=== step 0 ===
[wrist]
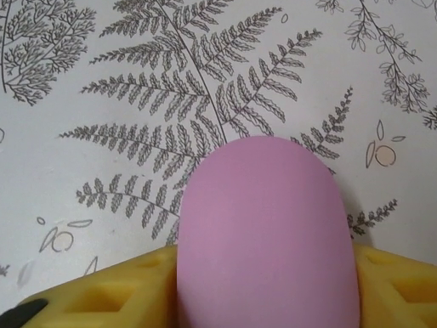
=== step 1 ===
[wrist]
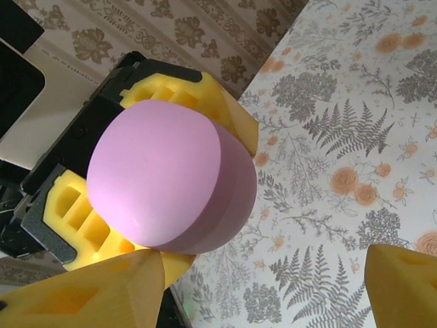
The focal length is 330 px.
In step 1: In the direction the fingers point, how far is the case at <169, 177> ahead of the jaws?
0.7 cm
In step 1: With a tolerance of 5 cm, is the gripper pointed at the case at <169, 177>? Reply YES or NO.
YES
